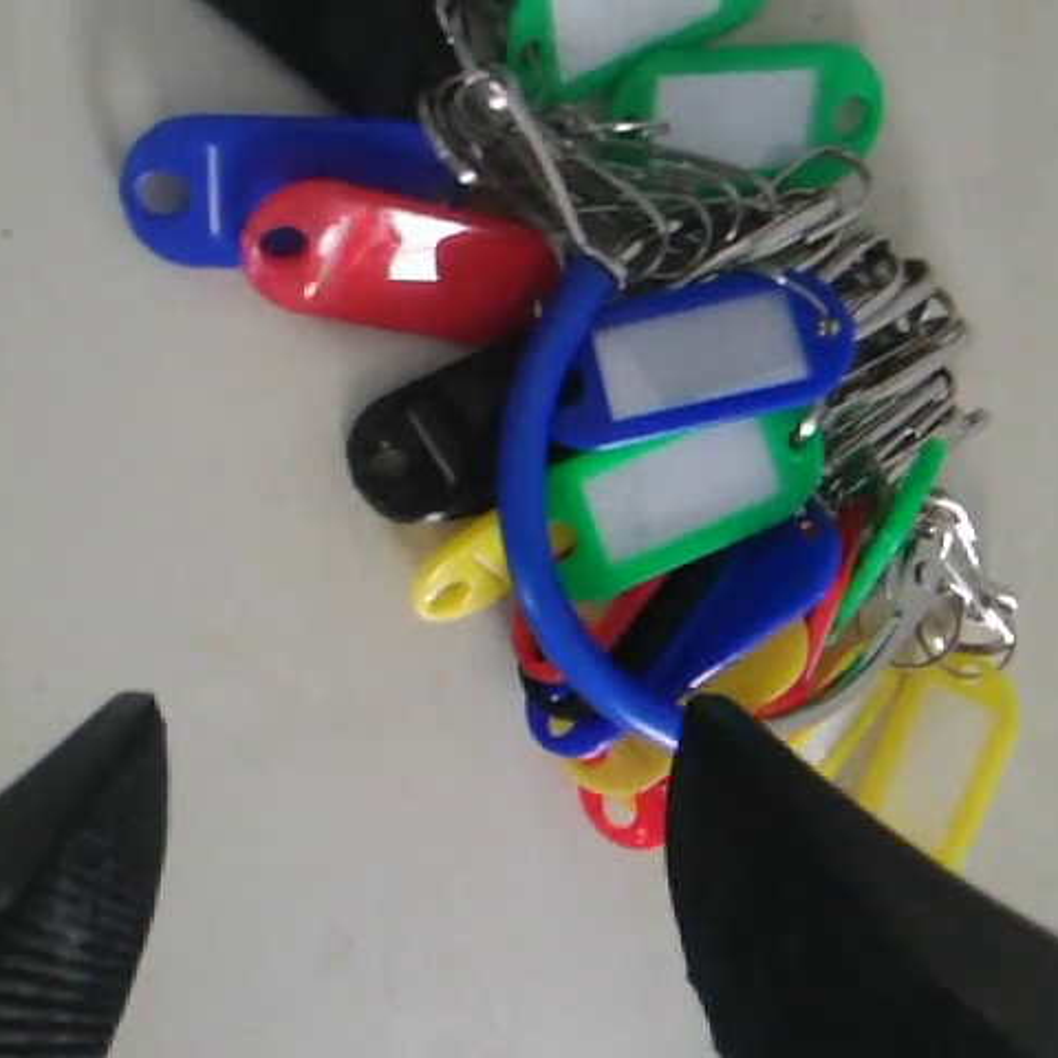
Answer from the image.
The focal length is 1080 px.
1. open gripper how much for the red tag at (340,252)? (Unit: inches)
0.8in.
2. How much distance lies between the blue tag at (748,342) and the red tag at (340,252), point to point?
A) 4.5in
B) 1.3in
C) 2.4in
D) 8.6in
C
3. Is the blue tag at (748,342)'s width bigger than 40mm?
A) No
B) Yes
A
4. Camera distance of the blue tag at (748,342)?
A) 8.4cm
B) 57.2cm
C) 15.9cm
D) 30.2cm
C
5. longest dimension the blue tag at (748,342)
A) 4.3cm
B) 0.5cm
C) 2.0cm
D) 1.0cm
A
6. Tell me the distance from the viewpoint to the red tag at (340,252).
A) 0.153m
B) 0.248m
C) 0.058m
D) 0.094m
A
